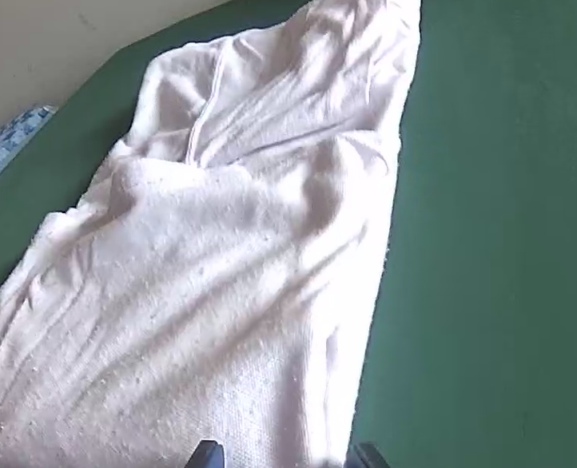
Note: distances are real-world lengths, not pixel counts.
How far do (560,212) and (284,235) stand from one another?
108 mm

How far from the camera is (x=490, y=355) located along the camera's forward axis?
179 millimetres

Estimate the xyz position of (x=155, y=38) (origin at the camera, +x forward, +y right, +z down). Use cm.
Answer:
(78.4, -18.1, -27.3)

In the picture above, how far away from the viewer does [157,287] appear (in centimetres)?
24.9

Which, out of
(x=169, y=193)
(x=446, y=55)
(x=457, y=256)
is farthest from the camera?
(x=446, y=55)

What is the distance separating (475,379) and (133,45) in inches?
31.00

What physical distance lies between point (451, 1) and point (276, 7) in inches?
9.80

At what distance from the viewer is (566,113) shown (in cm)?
25.8

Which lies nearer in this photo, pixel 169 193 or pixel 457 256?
pixel 457 256

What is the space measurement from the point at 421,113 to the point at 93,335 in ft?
0.66

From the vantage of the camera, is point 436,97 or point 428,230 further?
point 436,97

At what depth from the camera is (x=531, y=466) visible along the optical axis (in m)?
0.14

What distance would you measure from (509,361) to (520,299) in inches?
1.02

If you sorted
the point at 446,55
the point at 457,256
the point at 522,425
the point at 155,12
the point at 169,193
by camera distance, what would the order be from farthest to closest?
the point at 155,12 > the point at 446,55 > the point at 169,193 > the point at 457,256 > the point at 522,425

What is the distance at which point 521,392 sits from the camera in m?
0.16

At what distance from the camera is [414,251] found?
0.760ft

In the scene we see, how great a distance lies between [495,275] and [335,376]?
71mm

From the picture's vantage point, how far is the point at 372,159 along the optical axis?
251 mm

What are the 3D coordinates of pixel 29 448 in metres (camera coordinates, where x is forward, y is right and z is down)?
(0.212, -0.104, 0.083)

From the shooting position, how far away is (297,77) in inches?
14.29

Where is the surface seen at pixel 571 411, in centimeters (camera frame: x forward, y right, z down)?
(15.1, 8.1, 4.8)

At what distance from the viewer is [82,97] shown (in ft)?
2.33

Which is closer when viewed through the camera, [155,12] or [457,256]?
[457,256]
